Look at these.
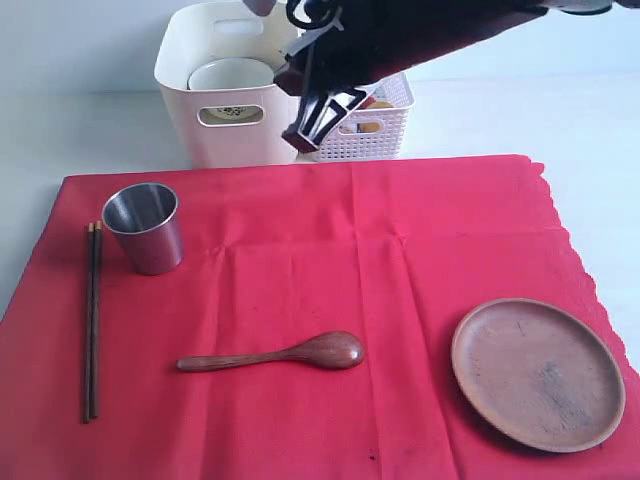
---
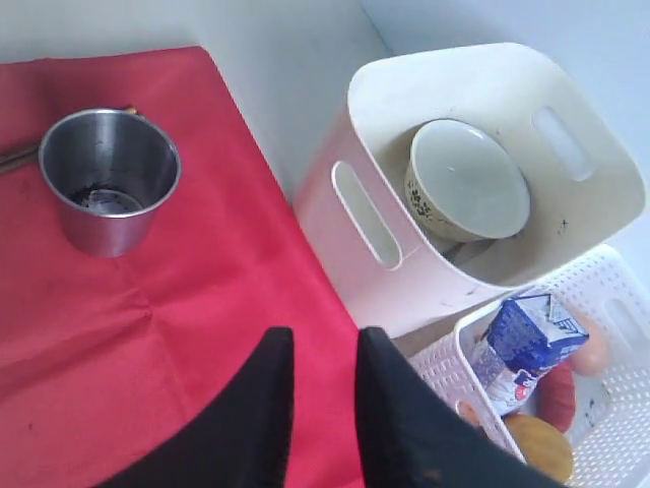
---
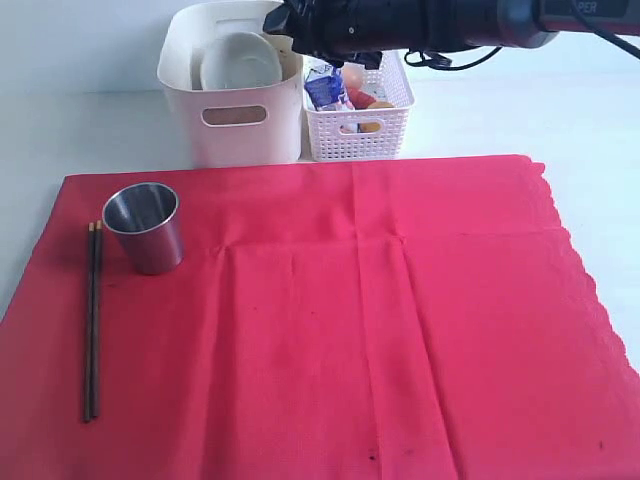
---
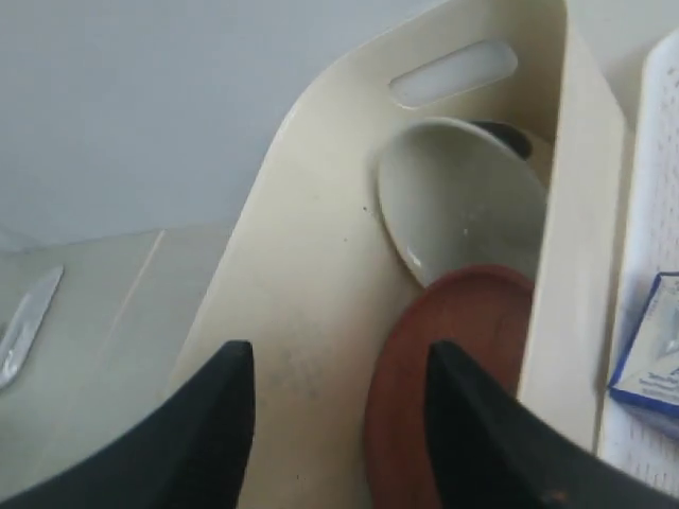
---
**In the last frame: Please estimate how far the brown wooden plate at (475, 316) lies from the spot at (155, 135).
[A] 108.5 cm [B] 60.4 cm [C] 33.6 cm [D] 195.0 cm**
C

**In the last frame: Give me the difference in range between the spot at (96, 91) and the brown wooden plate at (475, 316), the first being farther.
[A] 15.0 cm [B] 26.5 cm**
A

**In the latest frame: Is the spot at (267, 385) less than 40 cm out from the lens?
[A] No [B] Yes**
B

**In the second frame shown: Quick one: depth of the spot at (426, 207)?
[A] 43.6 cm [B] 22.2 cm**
A

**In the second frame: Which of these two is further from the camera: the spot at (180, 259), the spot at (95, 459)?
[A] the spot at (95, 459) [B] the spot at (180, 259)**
B

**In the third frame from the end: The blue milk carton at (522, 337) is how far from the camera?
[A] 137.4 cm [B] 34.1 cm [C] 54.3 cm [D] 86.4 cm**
B

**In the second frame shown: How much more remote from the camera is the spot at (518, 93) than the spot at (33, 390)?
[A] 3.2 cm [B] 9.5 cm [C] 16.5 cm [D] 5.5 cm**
C

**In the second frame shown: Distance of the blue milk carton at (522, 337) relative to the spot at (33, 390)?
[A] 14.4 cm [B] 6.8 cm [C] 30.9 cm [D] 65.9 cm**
C

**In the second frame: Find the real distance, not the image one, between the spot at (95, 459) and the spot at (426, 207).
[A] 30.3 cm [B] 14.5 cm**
A

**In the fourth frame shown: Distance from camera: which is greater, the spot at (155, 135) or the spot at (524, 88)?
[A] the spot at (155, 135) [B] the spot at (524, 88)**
A

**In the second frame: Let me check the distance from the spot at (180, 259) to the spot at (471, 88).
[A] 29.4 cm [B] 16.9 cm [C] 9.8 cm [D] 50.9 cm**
A

